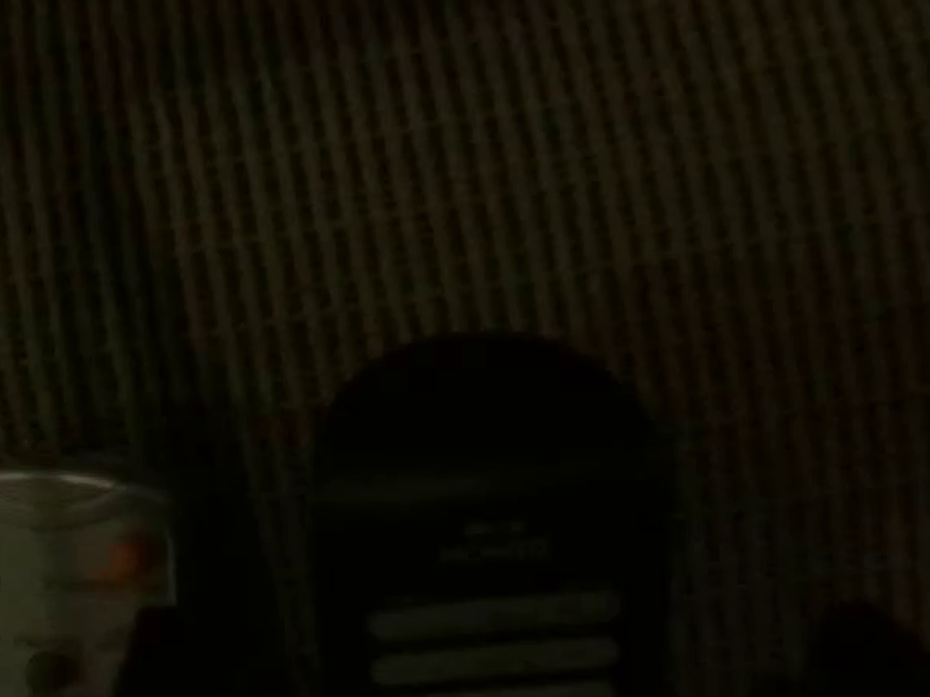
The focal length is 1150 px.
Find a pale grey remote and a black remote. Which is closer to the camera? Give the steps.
Pale grey remote: pixel (36, 542), depth: about 19.1 cm
Black remote: pixel (491, 463), depth: about 17.0 cm
Comparison: 17.0 < 19.1
Closer: black remote
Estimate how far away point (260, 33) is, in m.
0.201
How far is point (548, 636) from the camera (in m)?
0.180
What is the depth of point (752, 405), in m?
0.193
